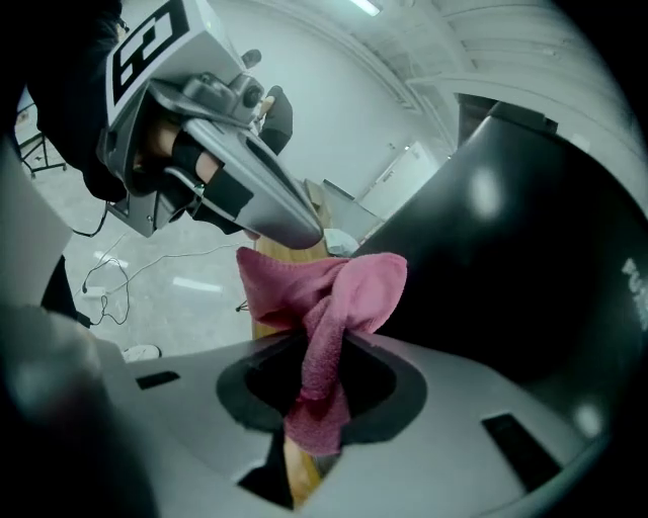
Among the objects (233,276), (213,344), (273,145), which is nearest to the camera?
(213,344)

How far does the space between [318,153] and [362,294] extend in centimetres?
318.4

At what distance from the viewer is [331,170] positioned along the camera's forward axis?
290.1 centimetres

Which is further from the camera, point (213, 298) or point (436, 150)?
point (436, 150)

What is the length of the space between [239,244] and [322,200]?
166.2 centimetres

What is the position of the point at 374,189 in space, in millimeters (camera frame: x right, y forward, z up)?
(1259, 3345, 1554)

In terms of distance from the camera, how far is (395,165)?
293.3 centimetres

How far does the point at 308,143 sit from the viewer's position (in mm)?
2438

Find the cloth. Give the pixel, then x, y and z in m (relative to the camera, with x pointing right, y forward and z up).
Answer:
[327,290], at (0.005, 0.111, -0.026)

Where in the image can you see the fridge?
[527, 254]

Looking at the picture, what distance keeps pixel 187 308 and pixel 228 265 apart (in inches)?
17.55

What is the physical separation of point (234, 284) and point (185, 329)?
46.1cm

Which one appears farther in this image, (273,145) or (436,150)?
(436,150)

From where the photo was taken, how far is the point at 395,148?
267.2 centimetres

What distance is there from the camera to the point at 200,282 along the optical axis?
3.021ft

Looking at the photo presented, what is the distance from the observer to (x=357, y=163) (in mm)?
2860

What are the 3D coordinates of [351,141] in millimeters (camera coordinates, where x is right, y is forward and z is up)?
(597, 2513, 2200)

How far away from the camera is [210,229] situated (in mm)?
1202

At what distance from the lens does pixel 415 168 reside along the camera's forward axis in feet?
9.907
